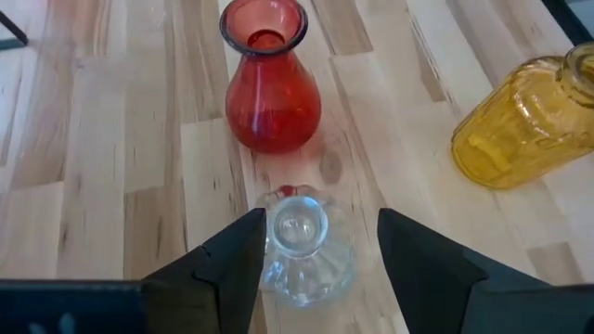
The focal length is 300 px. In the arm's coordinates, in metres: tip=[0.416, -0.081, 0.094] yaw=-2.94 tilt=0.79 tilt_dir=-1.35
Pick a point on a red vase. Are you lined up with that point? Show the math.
Red vase: at (273, 96)
Spot straight below the gripper: (322, 239)
Offset right in the image ~ -0.027 m
Offset up in the image ~ 0.085 m
Image right, in the arm's axes = (cos(yaw), sin(yaw)) = (cos(-2.94), sin(-2.94)) = (-0.980, -0.200)
Image up, in the arm's axes = (-sin(yaw), cos(yaw)) = (0.200, -0.980)
Move = offset right * image right + offset up * image up = -0.027 * (-0.980, -0.200) + 0.085 * (0.200, -0.980) = (0.043, -0.078) m
New position = tip + move = (0.416, -0.081) + (0.043, -0.078) = (0.459, -0.159) m
Distance to move = sqrt(0.043**2 + (-0.078)**2) = 0.089 m
Lined up (within 0.02 m)? 0.089 >= 0.02, so no
